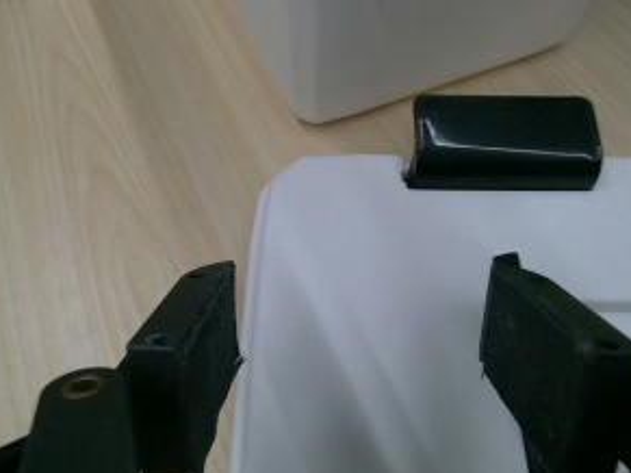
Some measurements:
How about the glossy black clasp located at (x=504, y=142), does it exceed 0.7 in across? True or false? true
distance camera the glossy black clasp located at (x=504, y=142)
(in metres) 0.167 m
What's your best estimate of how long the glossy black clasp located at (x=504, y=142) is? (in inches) 2.6 in
